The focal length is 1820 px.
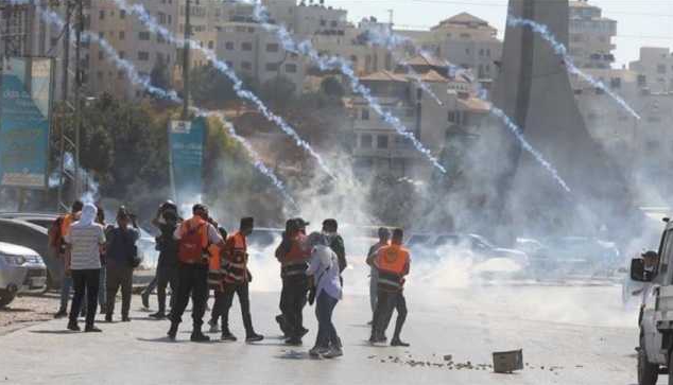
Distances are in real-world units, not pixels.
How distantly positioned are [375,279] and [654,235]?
4725cm

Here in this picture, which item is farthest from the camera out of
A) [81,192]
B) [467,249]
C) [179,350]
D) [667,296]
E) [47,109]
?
[81,192]

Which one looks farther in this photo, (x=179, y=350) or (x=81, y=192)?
(x=81, y=192)

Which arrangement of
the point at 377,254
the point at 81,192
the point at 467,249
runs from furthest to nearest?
the point at 81,192 → the point at 467,249 → the point at 377,254

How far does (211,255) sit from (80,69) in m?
24.3

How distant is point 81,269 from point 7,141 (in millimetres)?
17368

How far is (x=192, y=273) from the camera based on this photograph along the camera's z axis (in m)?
22.8

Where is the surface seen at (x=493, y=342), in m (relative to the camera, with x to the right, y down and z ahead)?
(2.19, 2.10, 25.52)

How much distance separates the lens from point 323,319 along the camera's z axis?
21547mm

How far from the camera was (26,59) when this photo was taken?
1576 inches

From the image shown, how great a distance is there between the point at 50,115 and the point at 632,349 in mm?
18695

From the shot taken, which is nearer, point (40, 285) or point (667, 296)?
point (667, 296)

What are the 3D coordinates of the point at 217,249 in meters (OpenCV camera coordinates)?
(-1.53, 0.74, 23.38)

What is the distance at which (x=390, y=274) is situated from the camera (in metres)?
24.4

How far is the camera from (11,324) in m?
24.5

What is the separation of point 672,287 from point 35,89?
2603cm

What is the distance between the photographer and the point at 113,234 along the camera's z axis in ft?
84.7

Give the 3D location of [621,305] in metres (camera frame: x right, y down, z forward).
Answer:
(6.00, 2.39, 38.34)

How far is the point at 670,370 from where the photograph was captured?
15594mm

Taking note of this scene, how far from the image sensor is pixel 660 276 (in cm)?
1781

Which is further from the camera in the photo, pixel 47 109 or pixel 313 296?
pixel 47 109

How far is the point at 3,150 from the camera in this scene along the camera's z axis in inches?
1570

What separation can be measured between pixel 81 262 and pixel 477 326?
8732mm
